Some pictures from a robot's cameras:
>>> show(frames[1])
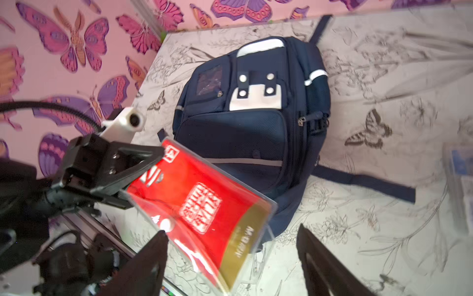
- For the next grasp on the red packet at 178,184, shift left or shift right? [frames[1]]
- Left, no doubt.
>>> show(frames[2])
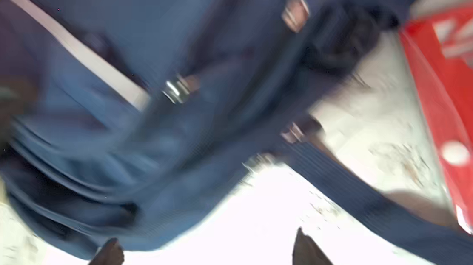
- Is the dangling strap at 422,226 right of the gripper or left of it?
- Right.
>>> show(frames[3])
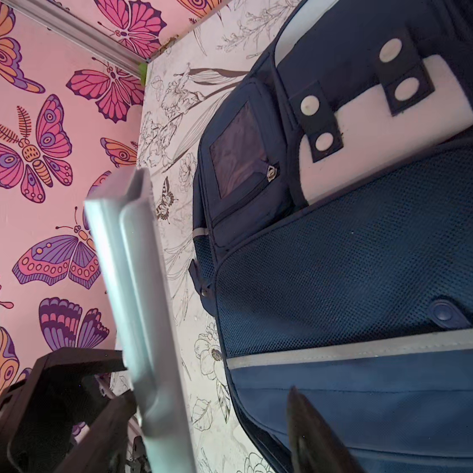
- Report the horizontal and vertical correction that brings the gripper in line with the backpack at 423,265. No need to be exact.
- Translate 13 cm right and 0 cm up.
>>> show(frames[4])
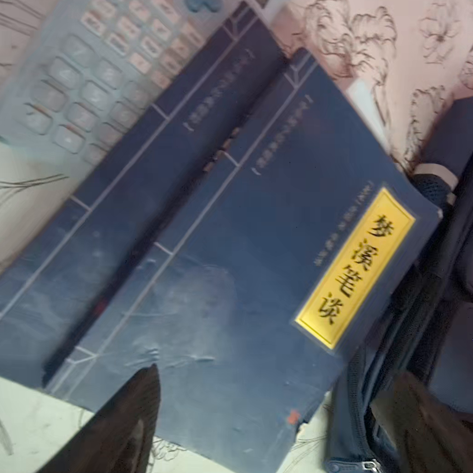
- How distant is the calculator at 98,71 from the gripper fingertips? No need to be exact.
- My estimate: 14 cm.
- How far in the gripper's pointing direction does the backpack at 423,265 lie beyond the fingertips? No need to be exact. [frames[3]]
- About 9 cm.
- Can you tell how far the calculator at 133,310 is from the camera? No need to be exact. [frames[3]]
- It's roughly 9 cm from the lens.
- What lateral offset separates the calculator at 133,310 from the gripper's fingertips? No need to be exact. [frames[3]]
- 2 cm left to line up with the calculator at 133,310.
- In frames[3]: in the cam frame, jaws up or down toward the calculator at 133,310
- Should be up.
